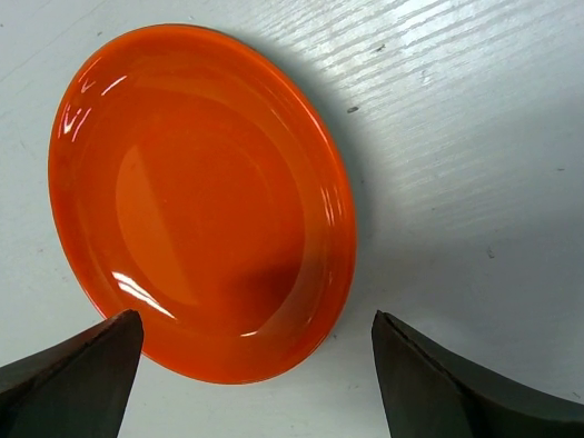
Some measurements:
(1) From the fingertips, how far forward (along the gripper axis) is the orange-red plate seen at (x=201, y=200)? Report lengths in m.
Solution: About 0.066 m.
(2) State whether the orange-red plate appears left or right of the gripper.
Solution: Left.
